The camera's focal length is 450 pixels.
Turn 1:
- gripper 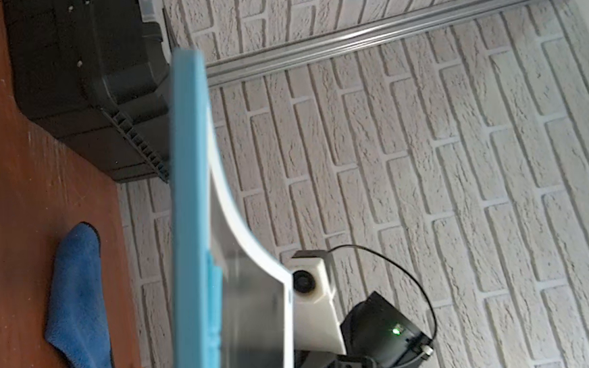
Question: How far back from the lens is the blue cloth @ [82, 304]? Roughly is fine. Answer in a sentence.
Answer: In this image, the depth of the blue cloth @ [82, 304] is roughly 46cm.

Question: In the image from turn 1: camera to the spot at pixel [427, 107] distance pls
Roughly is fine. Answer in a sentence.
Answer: Along the camera's viewing axis, the spot at pixel [427, 107] is 90cm out.

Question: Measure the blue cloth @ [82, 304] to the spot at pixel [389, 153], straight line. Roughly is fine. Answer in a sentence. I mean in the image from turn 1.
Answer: The estimated distance from the spot at pixel [389, 153] to the blue cloth @ [82, 304] is 60cm.

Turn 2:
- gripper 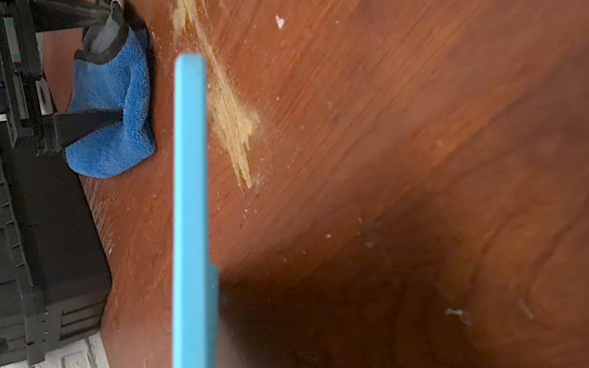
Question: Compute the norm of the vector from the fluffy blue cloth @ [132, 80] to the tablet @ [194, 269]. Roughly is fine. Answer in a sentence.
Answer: Going straight from the fluffy blue cloth @ [132, 80] to the tablet @ [194, 269] covers 31cm.

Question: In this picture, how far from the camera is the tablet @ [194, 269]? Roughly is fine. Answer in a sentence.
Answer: In this image, the depth of the tablet @ [194, 269] is roughly 7cm.

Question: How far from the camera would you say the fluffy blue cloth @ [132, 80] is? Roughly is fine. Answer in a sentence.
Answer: The distance from the camera to the fluffy blue cloth @ [132, 80] is 34cm.

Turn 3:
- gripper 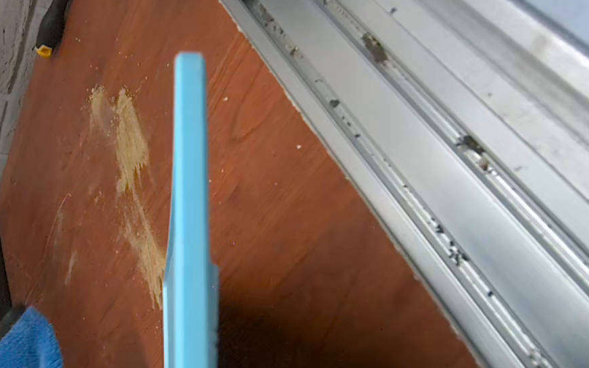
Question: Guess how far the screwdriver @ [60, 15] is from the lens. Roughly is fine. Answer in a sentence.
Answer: The screwdriver @ [60, 15] sits 50cm from the camera.

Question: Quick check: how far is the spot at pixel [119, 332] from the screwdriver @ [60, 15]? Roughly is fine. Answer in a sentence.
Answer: The actual distance between the spot at pixel [119, 332] and the screwdriver @ [60, 15] is close to 35cm.

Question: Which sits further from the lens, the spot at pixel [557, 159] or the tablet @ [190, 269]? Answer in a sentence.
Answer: Of the tablet @ [190, 269] and the spot at pixel [557, 159], the one sitting further away is the spot at pixel [557, 159].

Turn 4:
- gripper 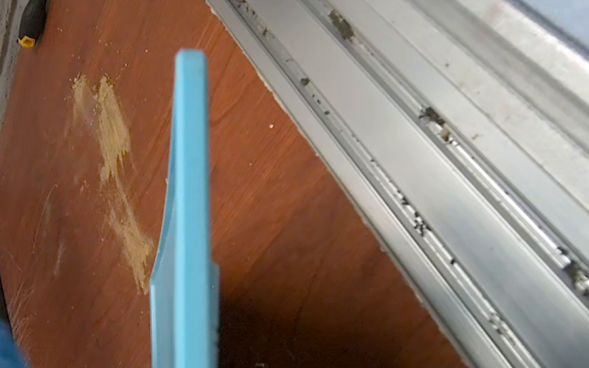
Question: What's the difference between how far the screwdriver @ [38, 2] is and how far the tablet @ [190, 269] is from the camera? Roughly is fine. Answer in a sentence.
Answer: Behind the tablet @ [190, 269], at a greater camera distance, sits the screwdriver @ [38, 2], by 42cm.

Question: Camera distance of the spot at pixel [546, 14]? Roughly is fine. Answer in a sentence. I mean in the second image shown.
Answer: The distance between the lens and the spot at pixel [546, 14] is 15cm.

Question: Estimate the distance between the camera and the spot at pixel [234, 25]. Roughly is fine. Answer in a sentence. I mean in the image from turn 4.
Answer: The camera is separated from the spot at pixel [234, 25] by 28cm.

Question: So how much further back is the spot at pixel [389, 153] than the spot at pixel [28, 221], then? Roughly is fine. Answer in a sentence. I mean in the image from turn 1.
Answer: The additional distance from the camera to the spot at pixel [389, 153], beyond the spot at pixel [28, 221], is 44cm.

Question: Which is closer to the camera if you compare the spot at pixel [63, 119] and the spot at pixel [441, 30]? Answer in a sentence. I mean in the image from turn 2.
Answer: Comparing the spot at pixel [63, 119] and the spot at pixel [441, 30], the smaller distance from the camera belongs to the spot at pixel [441, 30].

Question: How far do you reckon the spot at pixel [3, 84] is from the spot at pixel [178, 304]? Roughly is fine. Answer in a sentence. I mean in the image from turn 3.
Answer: The direct distance between the spot at pixel [3, 84] and the spot at pixel [178, 304] works out to 69cm.

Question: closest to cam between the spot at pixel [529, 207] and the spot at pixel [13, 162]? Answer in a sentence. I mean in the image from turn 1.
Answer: When the spot at pixel [529, 207] and the spot at pixel [13, 162] are compared by distance to the camera, the closer is the spot at pixel [13, 162].

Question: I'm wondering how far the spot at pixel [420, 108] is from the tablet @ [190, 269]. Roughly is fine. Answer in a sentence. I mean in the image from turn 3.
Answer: The direct distance between the tablet @ [190, 269] and the spot at pixel [420, 108] works out to 17cm.

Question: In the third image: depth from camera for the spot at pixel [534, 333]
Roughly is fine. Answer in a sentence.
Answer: The distance between the lens and the spot at pixel [534, 333] is 18cm.

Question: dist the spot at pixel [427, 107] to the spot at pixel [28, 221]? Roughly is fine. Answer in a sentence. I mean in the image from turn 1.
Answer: Going straight from the spot at pixel [427, 107] to the spot at pixel [28, 221] covers 70cm.

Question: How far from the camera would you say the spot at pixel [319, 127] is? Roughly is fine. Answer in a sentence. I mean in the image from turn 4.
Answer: Relative to the camera, the spot at pixel [319, 127] sits at a depth of 23cm.

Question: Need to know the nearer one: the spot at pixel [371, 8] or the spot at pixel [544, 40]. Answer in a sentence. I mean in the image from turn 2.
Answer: Comparing the spot at pixel [371, 8] with the spot at pixel [544, 40], the nearer to the camera is the spot at pixel [544, 40].

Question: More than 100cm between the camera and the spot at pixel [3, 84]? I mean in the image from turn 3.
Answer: No.

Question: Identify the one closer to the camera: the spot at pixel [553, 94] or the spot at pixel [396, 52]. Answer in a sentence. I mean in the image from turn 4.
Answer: Comparing the spot at pixel [553, 94] and the spot at pixel [396, 52], the smaller distance from the camera belongs to the spot at pixel [553, 94].

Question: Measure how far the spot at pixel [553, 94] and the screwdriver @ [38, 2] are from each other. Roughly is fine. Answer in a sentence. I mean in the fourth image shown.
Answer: The distance separating the spot at pixel [553, 94] and the screwdriver @ [38, 2] is roughly 52cm.

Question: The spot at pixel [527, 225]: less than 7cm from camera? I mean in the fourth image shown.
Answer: No.

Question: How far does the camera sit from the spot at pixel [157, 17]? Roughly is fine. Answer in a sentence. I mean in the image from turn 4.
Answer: The range from the camera to the spot at pixel [157, 17] is 34cm.

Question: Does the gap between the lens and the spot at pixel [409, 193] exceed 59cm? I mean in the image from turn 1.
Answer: Yes.

